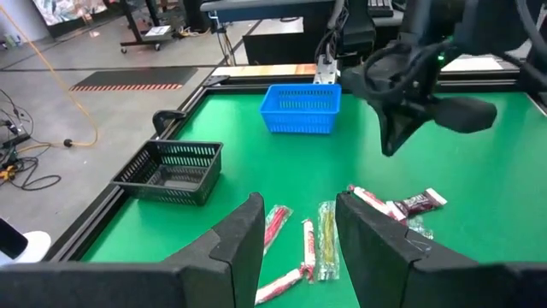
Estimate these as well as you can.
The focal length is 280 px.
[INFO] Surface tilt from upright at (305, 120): 7 degrees
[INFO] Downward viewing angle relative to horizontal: 40 degrees
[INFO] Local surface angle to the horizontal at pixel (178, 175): 1 degree
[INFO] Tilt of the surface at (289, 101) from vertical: 20 degrees
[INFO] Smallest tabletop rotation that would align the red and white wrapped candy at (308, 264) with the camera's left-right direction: 86 degrees
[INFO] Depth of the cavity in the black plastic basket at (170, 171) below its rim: 4.8 centimeters
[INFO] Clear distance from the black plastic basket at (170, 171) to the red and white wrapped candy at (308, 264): 15.2 centimeters
